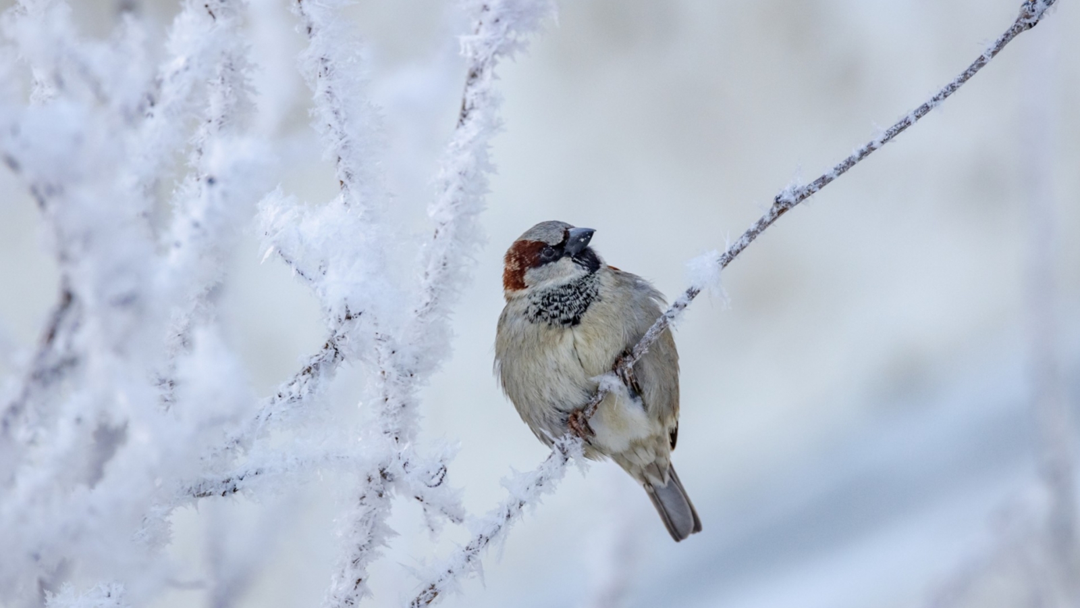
Need the farther of the house sparrow at (586, 347) and the point at (56, 496) from the camera. house sparrow at (586, 347)
What's the as-the-crow-flies distance from the house sparrow at (586, 347) to the point at (632, 312), in mm? No need to be exact. 24
300 mm: is the point at (73, 229) farther than that from the camera? No.
how far away is the point at (56, 496) from the point at (73, 229)
Give it in mm. No need to be exact. 55
depth from camera for the point at (1040, 63)
Give it in mm. No need to be exact. 526
How far is the point at (632, 312) from where the picture was taken, in mm? No need to be exact. 404
